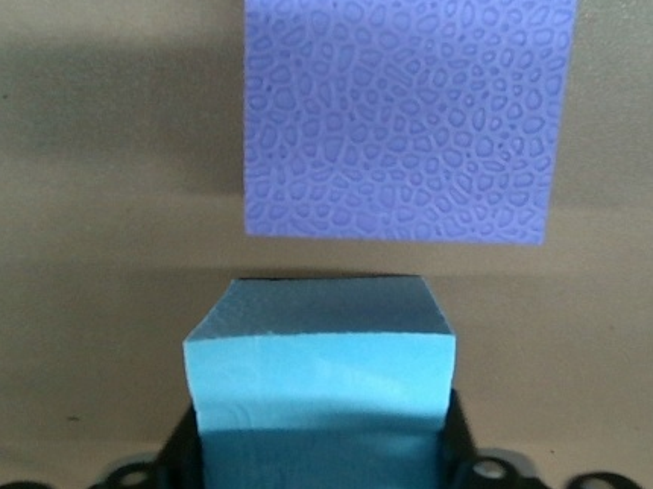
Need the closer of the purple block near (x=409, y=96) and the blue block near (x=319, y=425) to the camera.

purple block

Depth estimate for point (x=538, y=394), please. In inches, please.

7.7

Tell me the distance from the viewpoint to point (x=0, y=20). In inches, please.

6.3

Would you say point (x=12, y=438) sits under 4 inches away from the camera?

Nope.

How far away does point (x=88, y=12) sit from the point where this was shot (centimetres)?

15.7

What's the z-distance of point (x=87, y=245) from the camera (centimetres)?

18.1

